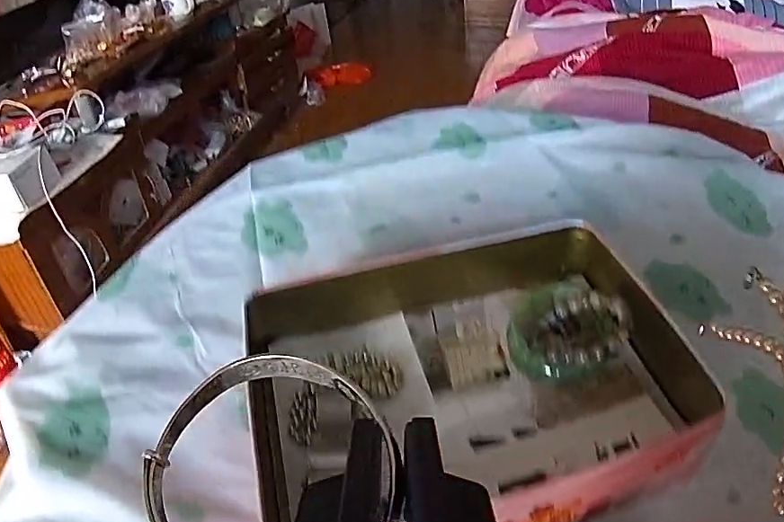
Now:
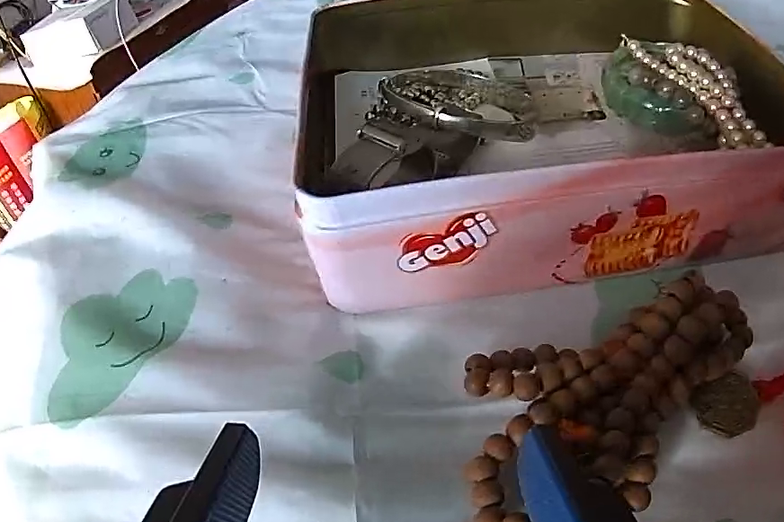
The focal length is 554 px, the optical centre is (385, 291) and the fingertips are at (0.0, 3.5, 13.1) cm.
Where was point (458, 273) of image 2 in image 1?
out of view
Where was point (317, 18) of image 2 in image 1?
[250, 302]
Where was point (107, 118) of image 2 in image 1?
[66, 379]
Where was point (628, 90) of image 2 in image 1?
[529, 355]
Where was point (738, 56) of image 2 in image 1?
[629, 292]
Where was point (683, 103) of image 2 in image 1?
[578, 360]
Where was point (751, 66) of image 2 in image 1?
[639, 305]
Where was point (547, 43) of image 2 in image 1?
[456, 289]
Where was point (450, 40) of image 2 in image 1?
[368, 298]
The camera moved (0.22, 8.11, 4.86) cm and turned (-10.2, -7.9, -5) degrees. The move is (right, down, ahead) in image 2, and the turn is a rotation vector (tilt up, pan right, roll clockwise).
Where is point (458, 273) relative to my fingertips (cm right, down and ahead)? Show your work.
Match in image 1: out of view, so can't triangulate
Depth by eye ≈ 16.8 cm
Right of the camera = (x - centre x) * depth / focal length = (458 - 385) * 16.8 / 554 = 2.2 cm
Down from the camera = (y - centre y) * depth / focal length = (273 - 291) * 16.8 / 554 = -0.5 cm
From the fingertips = (right, down, depth) - fingertips = (2.2, -0.5, 16.8) - (0.0, 3.5, 13.1) = (2.2, -4.0, 3.7) cm
Between the fingers? no
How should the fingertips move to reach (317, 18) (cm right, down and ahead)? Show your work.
Match in image 1: (250, 302)
Lens distortion: too large to triangulate
Depth by eye ≈ 23.8 cm
Right of the camera ≈ -3.2 cm
Down from the camera ≈ -12.9 cm
From the fingertips = (right, down, depth) - fingertips = (-3.2, -12.9, 23.8) - (0.0, 3.5, 13.1) = (-3.2, -16.4, 10.7) cm
Between the fingers? no
